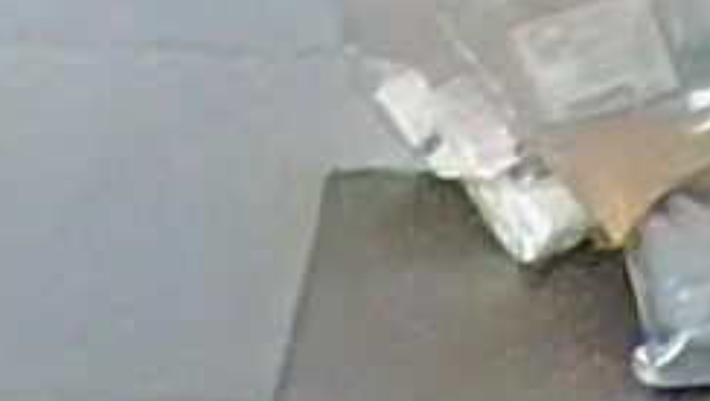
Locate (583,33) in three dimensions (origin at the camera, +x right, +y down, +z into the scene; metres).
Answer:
(0.147, -0.108, 1.130)

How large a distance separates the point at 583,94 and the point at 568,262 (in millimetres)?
115

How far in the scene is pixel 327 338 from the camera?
3.968ft

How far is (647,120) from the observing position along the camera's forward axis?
3.932 ft

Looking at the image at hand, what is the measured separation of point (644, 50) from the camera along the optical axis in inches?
45.76

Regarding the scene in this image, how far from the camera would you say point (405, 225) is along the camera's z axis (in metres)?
1.147

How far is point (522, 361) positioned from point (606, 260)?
0.101 meters

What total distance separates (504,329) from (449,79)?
180 millimetres

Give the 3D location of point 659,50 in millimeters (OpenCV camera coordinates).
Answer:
(202, -100, 1164)

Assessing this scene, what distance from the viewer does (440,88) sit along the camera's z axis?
121.9cm

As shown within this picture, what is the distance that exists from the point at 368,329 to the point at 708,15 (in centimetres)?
31.3

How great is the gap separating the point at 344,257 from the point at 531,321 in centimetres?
13.4

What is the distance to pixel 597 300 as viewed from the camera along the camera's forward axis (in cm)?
113.5

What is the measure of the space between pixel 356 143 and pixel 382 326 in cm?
16.0

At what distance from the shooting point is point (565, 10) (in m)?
1.128

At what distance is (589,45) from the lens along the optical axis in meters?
1.132

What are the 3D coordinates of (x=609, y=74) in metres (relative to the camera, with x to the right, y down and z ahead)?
(0.168, -0.084, 1.156)

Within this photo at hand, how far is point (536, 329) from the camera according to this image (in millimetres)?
1154

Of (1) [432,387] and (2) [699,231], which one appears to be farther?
(1) [432,387]
